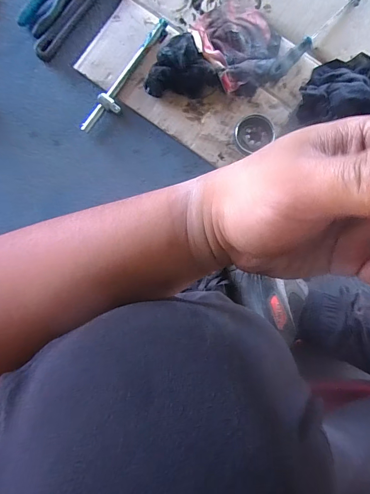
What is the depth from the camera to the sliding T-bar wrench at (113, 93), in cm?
57.3
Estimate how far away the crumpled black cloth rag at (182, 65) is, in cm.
55.7
